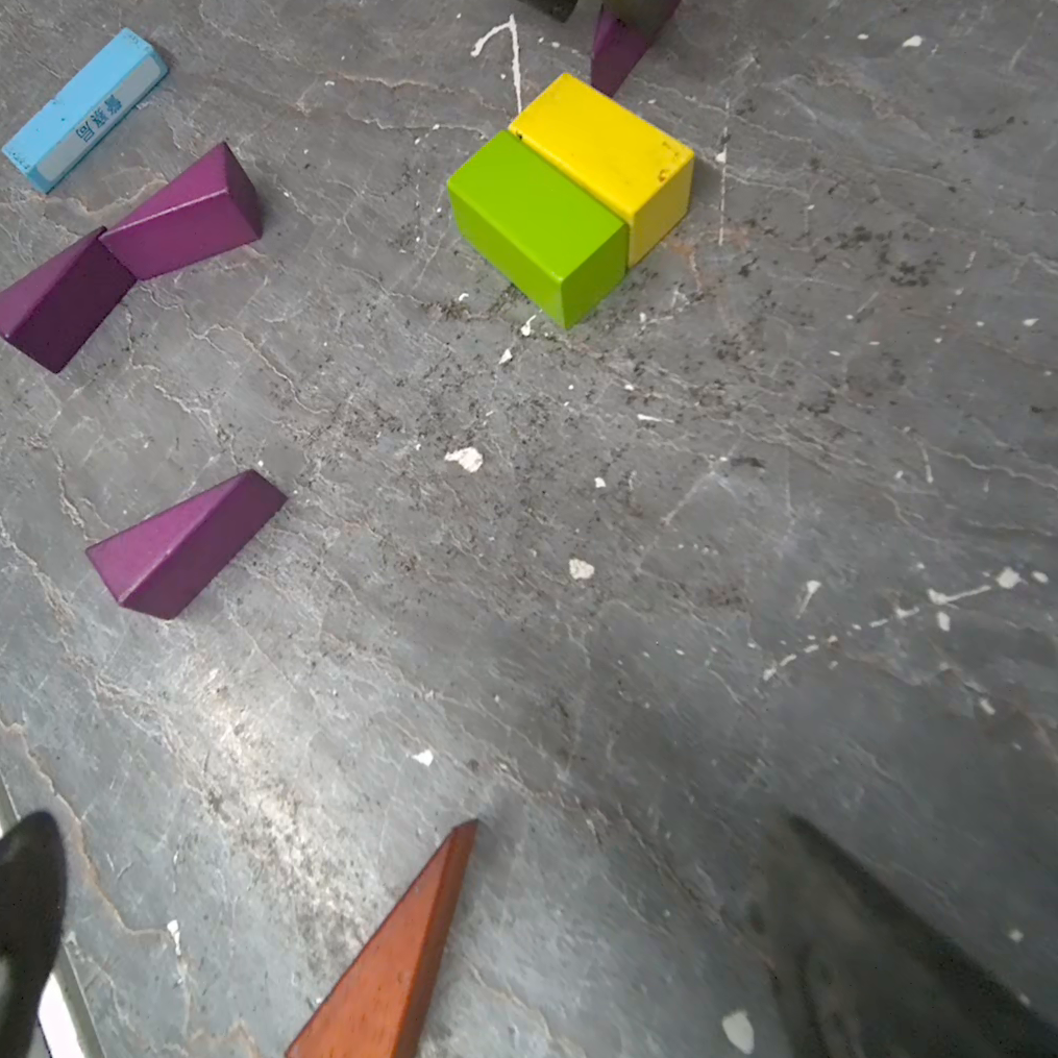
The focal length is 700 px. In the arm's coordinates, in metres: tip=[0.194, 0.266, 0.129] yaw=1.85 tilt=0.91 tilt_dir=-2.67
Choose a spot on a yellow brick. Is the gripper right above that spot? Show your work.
Yellow brick: pixel (598, 145)
Spot straight below the gripper: (525, 816)
Error right in the picture: about 0.037 m
Error up in the picture: about 0.192 m
Picture right, in the arm's axes = (cos(yaw), sin(yaw)) = (cos(1.85), sin(1.85)) = (-0.276, 0.961)
Picture up, in the arm's axes = (-sin(yaw), cos(yaw)) = (-0.961, -0.276)
Move = error right * picture right + error up * picture up = 0.037 * (-0.276, 0.961) + 0.192 * (-0.961, -0.276) = (-0.195, -0.017) m
New position = tip + move = (0.194, 0.266) + (-0.195, -0.017) = (-0.001, 0.249) m
Length of the move = sqrt((-0.195)^2 + (-0.017)^2) = 0.196 m
Lined up (within 0.02 m)? 0.196 >= 0.02, so no
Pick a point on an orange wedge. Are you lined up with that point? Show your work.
Orange wedge: pixel (393, 967)
Spot straight below the gripper: (525, 816)
Error right in the picture: about -0.029 m
Error up in the picture: about -0.030 m
Picture right, in the arm's axes = (cos(yaw), sin(yaw)) = (cos(1.85), sin(1.85)) = (-0.276, 0.961)
Picture up, in the arm's axes = (-sin(yaw), cos(yaw)) = (-0.961, -0.276)
Move = error right * picture right + error up * picture up = -0.029 * (-0.276, 0.961) + (-0.030) * (-0.961, -0.276) = (0.037, -0.020) m
New position = tip + move = (0.194, 0.266) + (0.037, -0.020) = (0.231, 0.246) m
Length of the move = sqrt(0.037^2 + (-0.020)^2) = 0.042 m
Lined up (within 0.02 m)? 0.042 >= 0.02, so no
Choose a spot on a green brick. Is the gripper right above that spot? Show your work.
Green brick: pixel (534, 222)
Spot straight below the gripper: (525, 816)
Error right in the picture: about 0.014 m
Error up in the picture: about 0.166 m
Picture right, in the arm's axes = (cos(yaw), sin(yaw)) = (cos(1.85), sin(1.85)) = (-0.276, 0.961)
Picture up, in the arm's axes = (-sin(yaw), cos(yaw)) = (-0.961, -0.276)
Move = error right * picture right + error up * picture up = 0.014 * (-0.276, 0.961) + 0.166 * (-0.961, -0.276) = (-0.163, -0.032) m
New position = tip + move = (0.194, 0.266) + (-0.163, -0.032) = (0.031, 0.234) m
Length of the move = sqrt((-0.163)^2 + (-0.032)^2) = 0.166 m
Lined up (within 0.02 m)? 0.166 >= 0.02, so no
